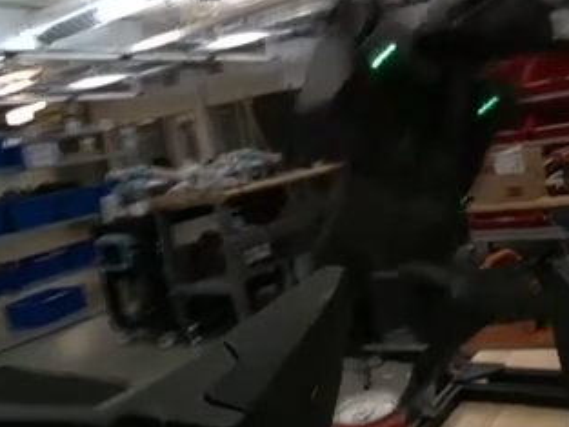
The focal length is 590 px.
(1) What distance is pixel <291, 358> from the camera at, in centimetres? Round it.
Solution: Close to 7 centimetres.
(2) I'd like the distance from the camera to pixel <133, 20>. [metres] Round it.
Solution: I'd say 5.67 metres.
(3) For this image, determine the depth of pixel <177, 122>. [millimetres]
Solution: Close to 5549 millimetres.
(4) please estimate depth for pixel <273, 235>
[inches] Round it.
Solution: Somewhere near 157 inches.
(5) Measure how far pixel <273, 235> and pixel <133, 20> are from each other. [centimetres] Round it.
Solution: I get 286 centimetres.
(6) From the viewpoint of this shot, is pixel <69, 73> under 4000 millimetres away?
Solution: no
